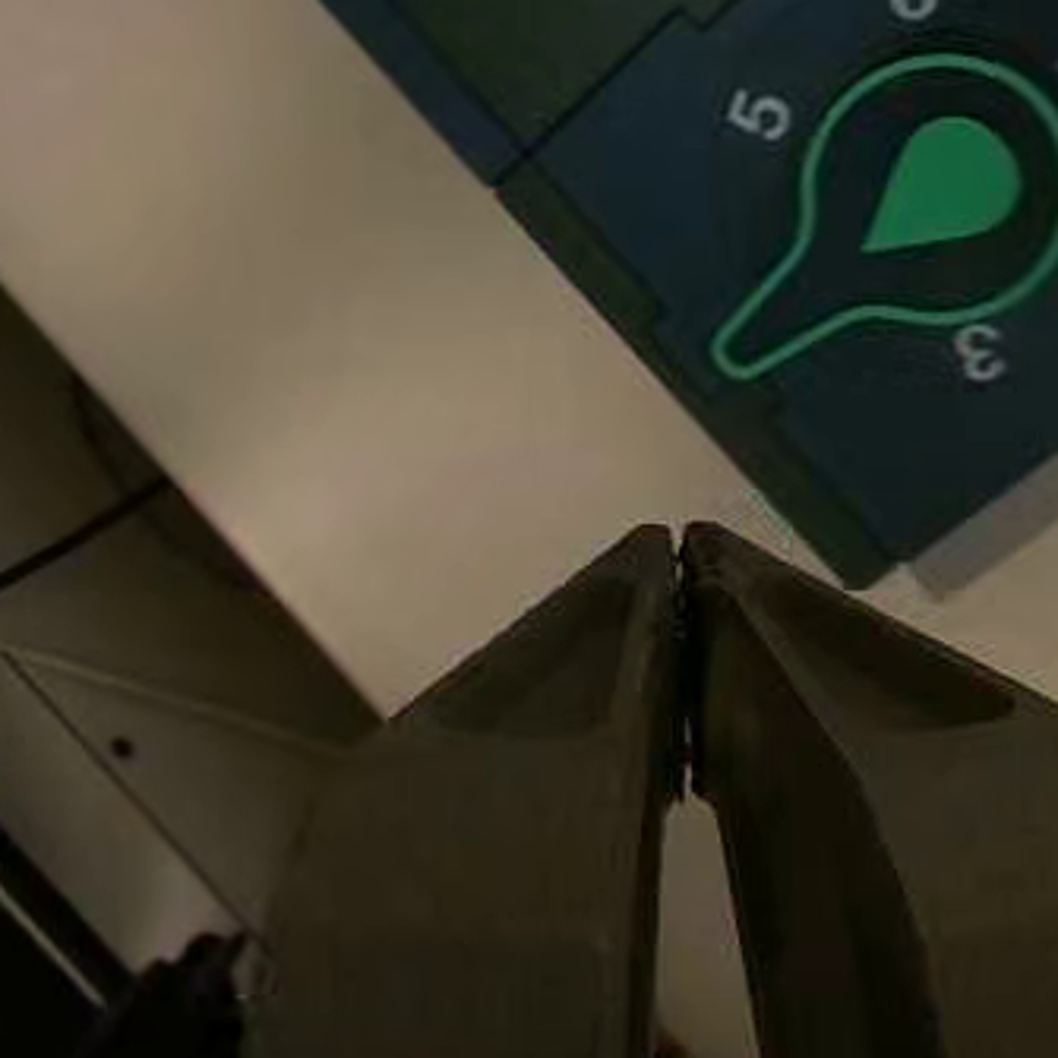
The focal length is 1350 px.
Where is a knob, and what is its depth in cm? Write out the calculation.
Pixel: (907, 203)
Opposite edges: (853, 85), (913, 324)
Span in pixels = √((913 − 853)² + (324 − 85)²) = 246 px
Physical span ≈ 3.8 cm
Depth = focal length × physical span ÷ span in pixels = 1350 × 3.8 ÷ 246 = 20.9 cm
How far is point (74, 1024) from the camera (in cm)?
39.3
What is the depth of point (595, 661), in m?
0.102
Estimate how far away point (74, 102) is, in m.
0.355
